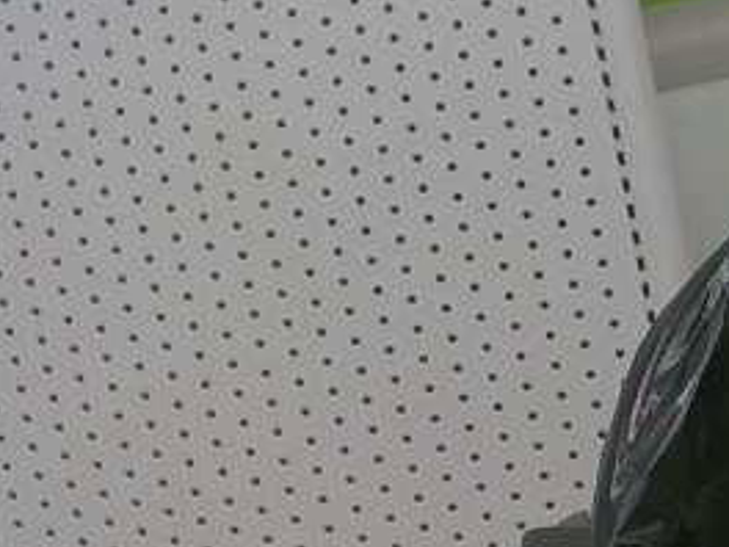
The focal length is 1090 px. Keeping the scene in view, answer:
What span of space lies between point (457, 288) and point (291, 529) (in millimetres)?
158

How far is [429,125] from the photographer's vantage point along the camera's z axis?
572 millimetres

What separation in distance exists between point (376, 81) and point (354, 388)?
162mm

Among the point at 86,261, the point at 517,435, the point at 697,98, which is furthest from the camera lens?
the point at 697,98

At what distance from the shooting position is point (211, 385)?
60.4 cm

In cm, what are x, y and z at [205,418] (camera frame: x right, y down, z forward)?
(-8.3, 7.9, 60.5)

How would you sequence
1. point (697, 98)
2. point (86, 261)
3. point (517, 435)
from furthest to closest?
point (697, 98) → point (86, 261) → point (517, 435)

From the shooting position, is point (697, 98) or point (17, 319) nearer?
point (17, 319)

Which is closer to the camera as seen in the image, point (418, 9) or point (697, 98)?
point (418, 9)

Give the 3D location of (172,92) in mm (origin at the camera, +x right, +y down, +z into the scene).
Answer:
(-100, -96, 605)

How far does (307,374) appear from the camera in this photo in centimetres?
59.0

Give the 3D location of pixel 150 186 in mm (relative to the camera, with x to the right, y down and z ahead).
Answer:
(-112, -46, 610)

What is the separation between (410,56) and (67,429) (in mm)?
276

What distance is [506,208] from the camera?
1.846ft

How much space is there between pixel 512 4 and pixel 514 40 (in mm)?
19

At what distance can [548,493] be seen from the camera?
56.0cm

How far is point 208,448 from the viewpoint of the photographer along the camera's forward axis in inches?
23.82

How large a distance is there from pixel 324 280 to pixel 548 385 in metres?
0.13

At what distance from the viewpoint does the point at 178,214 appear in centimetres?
60.6

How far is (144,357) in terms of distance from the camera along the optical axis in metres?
0.61

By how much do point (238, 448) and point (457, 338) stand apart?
0.13 meters

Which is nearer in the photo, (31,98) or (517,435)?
(517,435)

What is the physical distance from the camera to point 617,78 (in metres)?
0.56
